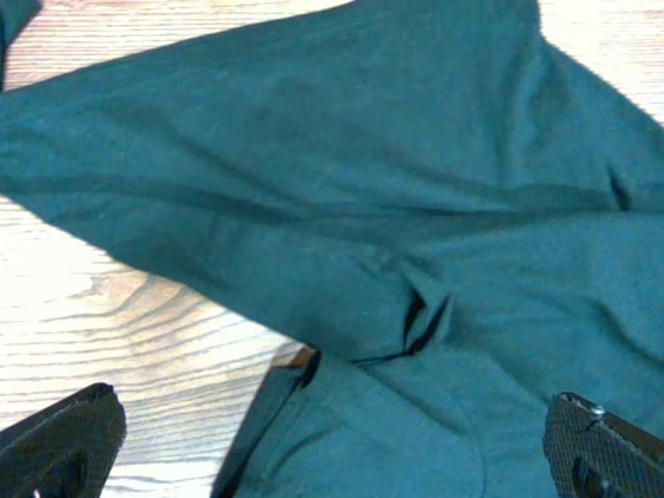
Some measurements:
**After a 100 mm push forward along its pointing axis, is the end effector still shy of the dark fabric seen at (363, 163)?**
Yes.

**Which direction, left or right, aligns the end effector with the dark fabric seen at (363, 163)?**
Right.

